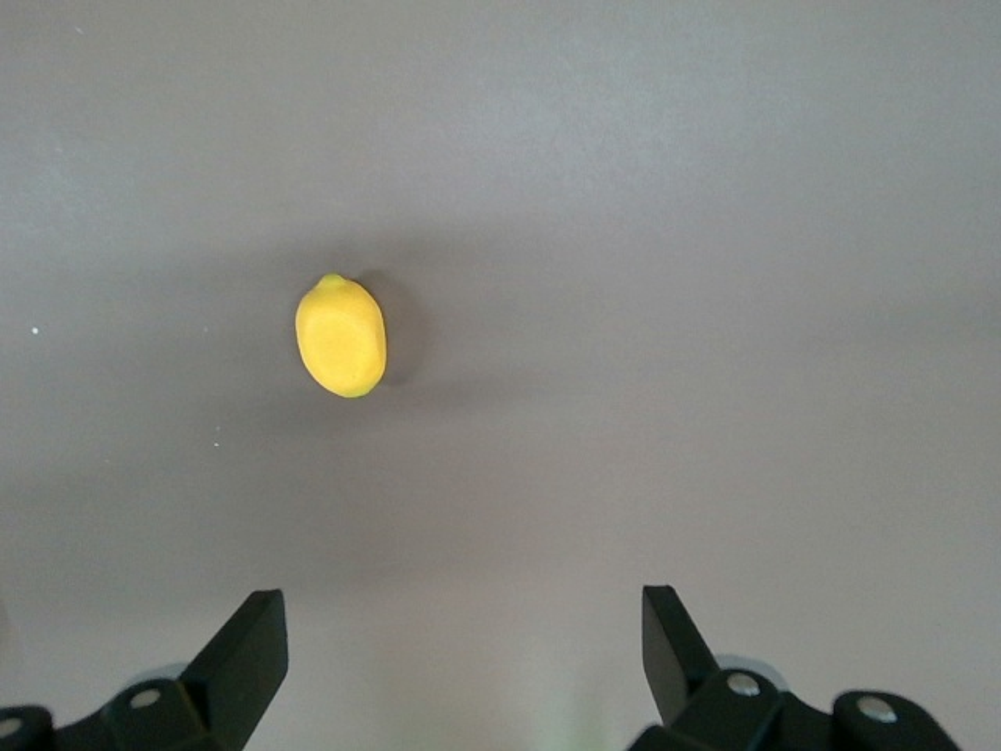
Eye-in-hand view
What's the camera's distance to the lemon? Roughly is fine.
415 mm
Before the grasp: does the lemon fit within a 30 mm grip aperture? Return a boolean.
false
